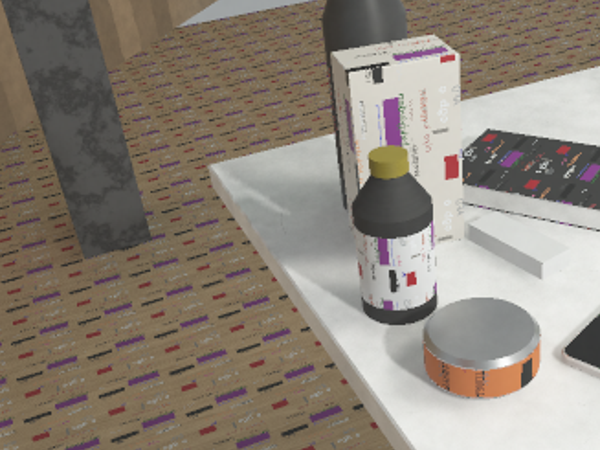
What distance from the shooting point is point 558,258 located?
70.5 cm

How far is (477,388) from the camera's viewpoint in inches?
22.62

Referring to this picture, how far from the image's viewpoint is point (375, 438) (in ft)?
6.222

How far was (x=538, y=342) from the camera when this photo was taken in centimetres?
58.2

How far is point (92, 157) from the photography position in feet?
8.744

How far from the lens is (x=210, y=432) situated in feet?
6.539
